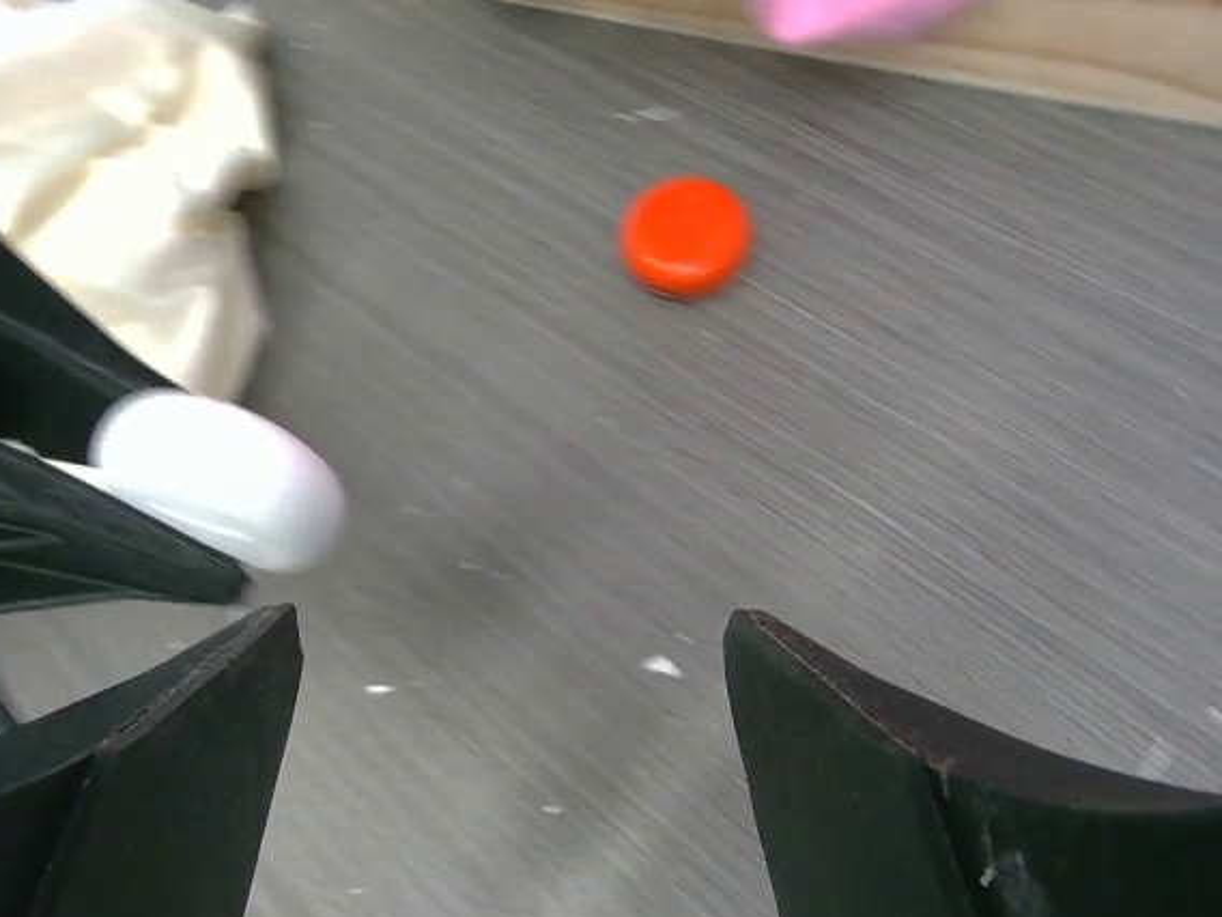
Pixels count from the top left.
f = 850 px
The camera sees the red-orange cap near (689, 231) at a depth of 326 millimetres.
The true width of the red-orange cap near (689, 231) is 49 millimetres.
